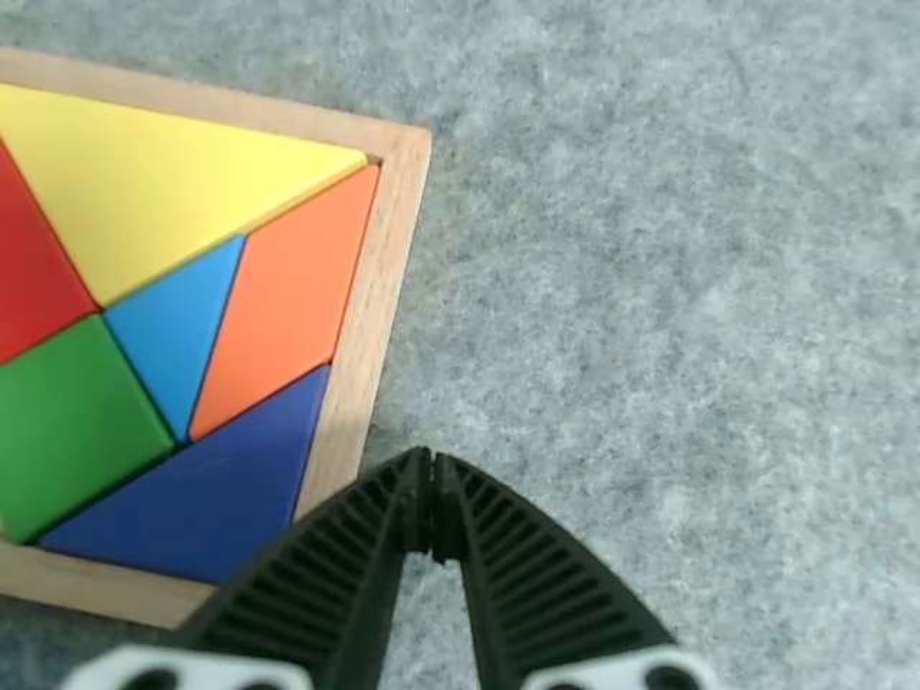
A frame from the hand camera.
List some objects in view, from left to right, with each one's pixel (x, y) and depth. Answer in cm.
orange parallelogram block: [42, 293]; 14.1 cm
green square block: [76, 421]; 13.5 cm
yellow triangle block: [131, 196]; 14.8 cm
dark blue triangle block: [167, 329]; 14.1 cm
wooden puzzle tray: [200, 283]; 14.4 cm
dark blue triangle block: [204, 511]; 13.2 cm
orange parallelogram block: [283, 312]; 14.4 cm

